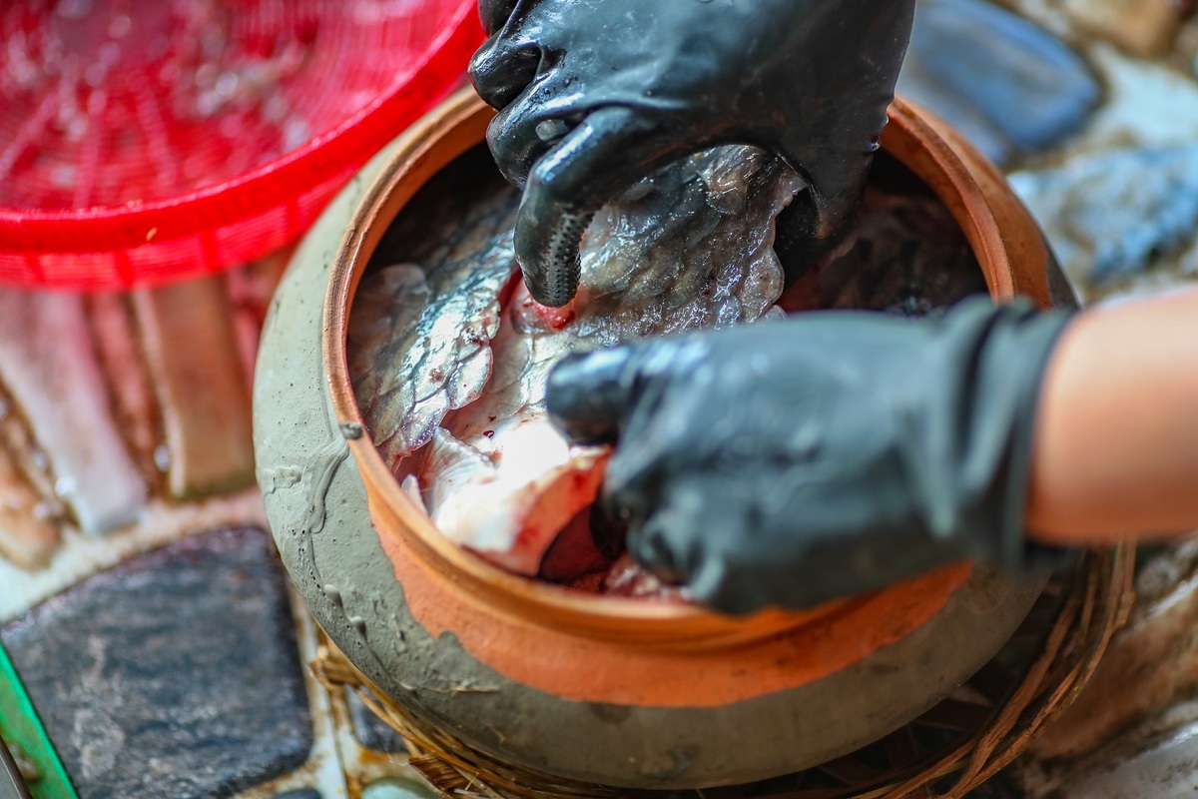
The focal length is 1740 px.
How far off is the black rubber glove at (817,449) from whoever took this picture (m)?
Estimated at 0.592m.

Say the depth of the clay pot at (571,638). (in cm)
The clay pot at (571,638) sits about 69.2cm away.

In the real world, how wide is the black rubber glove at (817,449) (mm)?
97mm or so.

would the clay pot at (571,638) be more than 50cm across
Nope.

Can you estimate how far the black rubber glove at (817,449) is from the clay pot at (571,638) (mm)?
My estimate is 153mm.

